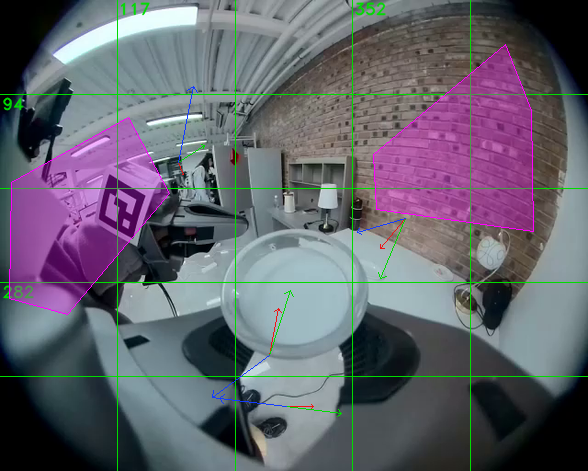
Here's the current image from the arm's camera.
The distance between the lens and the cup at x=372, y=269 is 69 cm.
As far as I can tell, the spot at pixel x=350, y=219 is 110 cm from the camera.
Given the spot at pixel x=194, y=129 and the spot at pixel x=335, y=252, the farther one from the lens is the spot at pixel x=194, y=129.
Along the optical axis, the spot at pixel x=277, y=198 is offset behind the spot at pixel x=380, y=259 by 82 cm.
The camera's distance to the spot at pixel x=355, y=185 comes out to 110 cm.
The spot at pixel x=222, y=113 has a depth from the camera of 235 cm.
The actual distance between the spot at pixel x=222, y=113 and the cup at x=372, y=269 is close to 402 cm.
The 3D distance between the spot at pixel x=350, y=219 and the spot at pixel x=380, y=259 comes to 44 cm.
